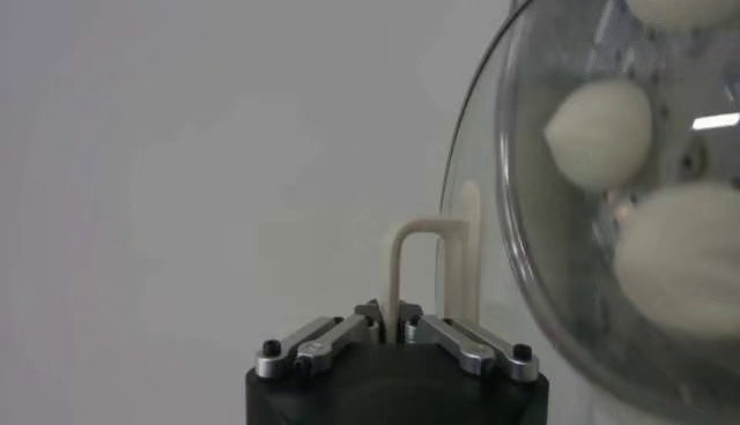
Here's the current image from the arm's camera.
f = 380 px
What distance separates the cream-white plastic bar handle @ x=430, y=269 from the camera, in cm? It's 51.8 cm away.
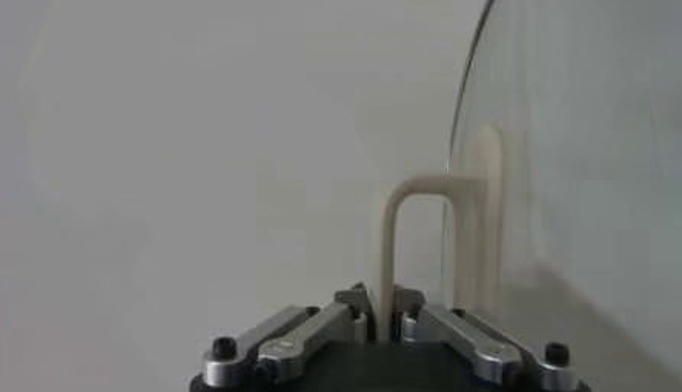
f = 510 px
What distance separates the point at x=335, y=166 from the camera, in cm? It's 47.8 cm away.
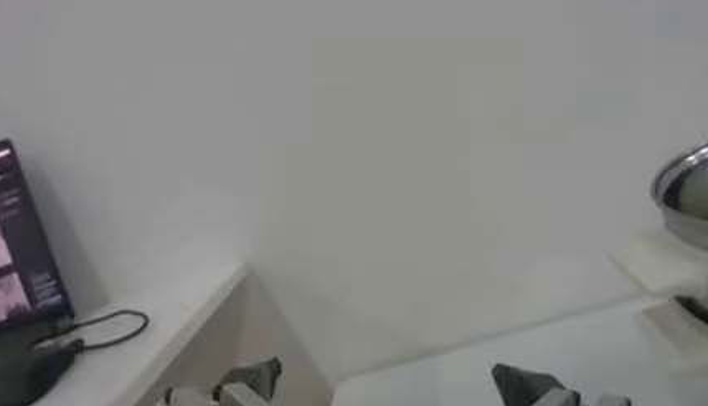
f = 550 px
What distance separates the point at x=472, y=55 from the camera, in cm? It's 65.9 cm away.
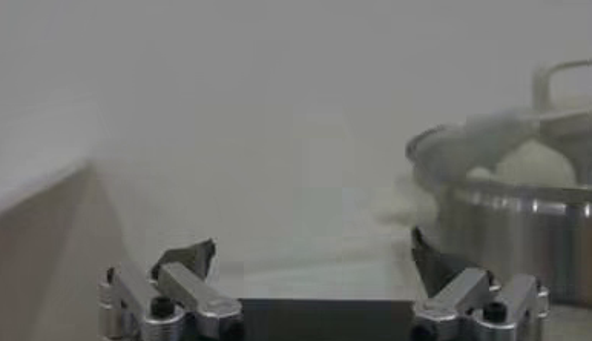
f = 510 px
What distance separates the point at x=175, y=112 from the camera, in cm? It's 74.1 cm away.
